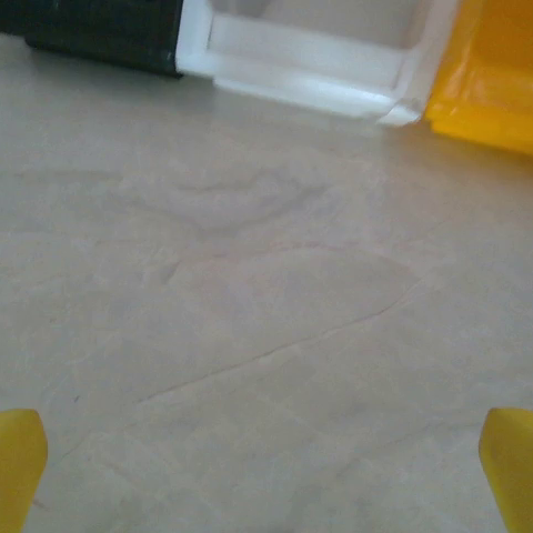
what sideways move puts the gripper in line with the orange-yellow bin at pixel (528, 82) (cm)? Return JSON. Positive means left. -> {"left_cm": -11.3}
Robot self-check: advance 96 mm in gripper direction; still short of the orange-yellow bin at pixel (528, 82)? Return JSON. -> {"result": true}
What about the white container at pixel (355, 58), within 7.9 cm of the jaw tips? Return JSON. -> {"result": false}
